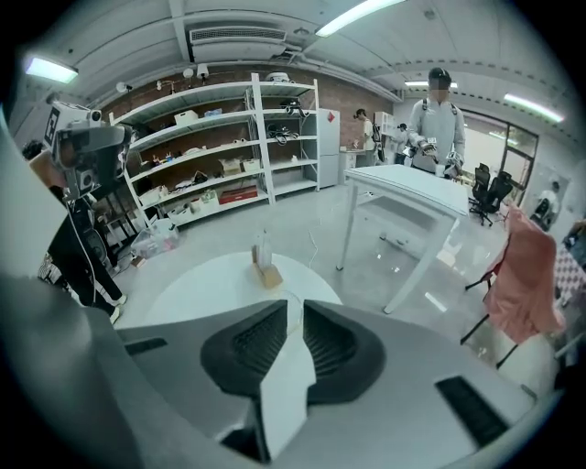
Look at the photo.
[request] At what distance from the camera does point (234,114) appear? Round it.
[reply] Roughly 1.4 m.
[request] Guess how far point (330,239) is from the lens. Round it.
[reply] Roughly 1.4 m.
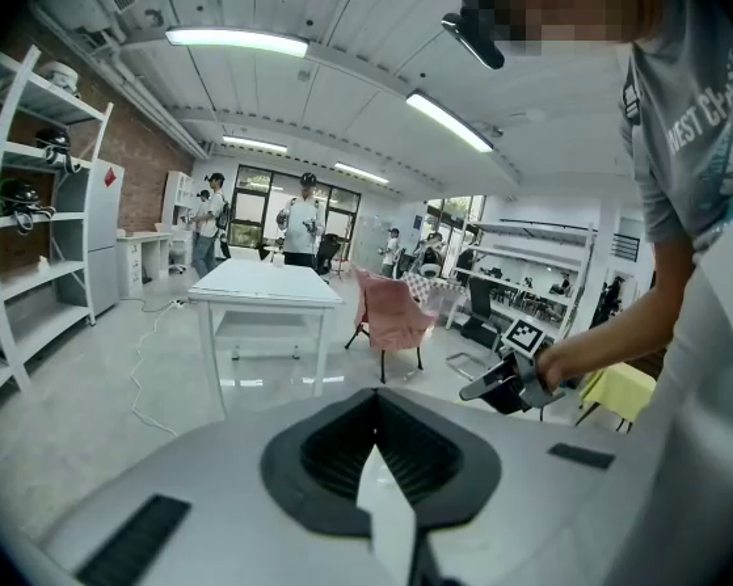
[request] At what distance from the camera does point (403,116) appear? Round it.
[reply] Roughly 2.1 m.
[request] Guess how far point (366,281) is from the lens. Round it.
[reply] Roughly 1.5 m.
